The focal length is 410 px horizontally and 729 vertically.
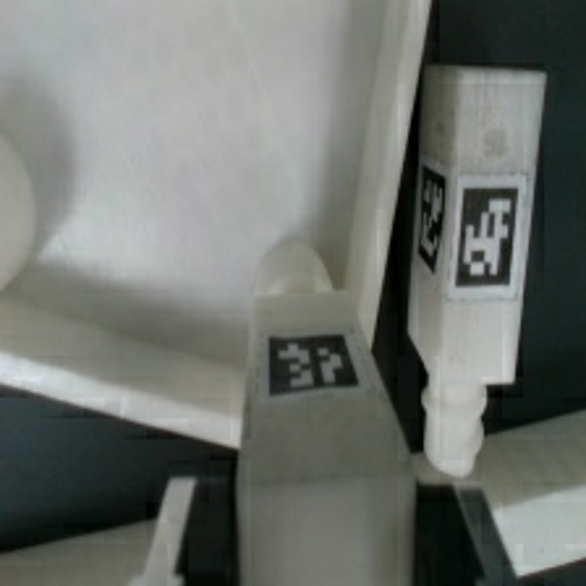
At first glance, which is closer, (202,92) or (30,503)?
(202,92)

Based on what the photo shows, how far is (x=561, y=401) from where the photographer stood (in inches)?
7.53

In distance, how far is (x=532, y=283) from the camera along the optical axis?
179 mm

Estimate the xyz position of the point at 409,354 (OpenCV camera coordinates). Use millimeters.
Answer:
(50, 16, 182)

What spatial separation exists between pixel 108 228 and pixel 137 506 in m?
0.072

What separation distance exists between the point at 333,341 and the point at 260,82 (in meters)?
0.082

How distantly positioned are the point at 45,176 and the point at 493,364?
6.64 inches

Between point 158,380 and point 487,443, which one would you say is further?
point 487,443

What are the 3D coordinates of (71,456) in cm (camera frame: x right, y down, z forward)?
(-9.6, 4.1, 17.8)

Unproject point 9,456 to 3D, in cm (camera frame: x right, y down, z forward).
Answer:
(-12.2, 4.0, 17.6)

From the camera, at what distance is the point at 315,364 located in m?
0.084

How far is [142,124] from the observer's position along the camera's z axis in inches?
5.99

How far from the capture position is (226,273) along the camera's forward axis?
164 mm

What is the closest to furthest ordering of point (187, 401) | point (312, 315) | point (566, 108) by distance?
point (312, 315) < point (187, 401) < point (566, 108)

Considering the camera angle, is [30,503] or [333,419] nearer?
[333,419]

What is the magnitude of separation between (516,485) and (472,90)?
9.5cm

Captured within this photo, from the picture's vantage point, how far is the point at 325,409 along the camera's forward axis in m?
0.074

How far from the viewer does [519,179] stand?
0.140m

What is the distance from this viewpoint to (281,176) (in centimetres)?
15.9

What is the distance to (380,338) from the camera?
180mm

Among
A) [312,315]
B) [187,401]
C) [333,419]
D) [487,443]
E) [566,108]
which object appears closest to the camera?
[333,419]

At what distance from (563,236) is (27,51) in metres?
0.213

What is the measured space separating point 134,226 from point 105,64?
34 mm
